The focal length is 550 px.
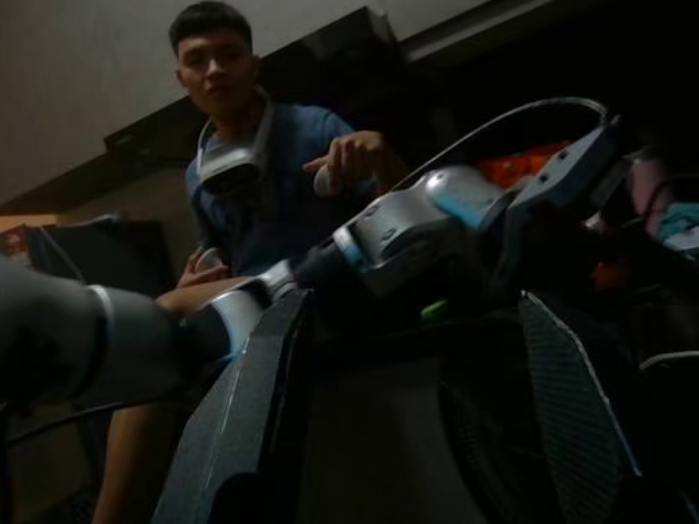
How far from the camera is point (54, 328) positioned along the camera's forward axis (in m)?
0.29

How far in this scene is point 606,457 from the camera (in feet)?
0.23

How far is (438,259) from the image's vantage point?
0.41 m

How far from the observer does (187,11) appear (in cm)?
98.8

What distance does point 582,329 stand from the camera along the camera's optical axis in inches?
3.41

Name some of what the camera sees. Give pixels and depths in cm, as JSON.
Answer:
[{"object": "person", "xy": [266, 187], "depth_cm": 107.2}]

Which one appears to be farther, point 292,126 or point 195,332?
point 292,126

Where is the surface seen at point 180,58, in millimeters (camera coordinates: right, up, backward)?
(-309, 375, -997)

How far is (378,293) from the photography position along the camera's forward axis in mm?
410

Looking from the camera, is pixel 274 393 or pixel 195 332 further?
pixel 195 332

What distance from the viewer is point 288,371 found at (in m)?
0.08

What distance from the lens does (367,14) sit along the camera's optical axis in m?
1.07

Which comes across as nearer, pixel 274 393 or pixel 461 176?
pixel 274 393

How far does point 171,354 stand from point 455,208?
0.22m

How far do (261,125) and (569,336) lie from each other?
40.63 inches

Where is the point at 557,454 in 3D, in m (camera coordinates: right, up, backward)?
(0.033, -0.031, -0.088)

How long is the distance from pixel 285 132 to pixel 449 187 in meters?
0.72

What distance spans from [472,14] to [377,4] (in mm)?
206
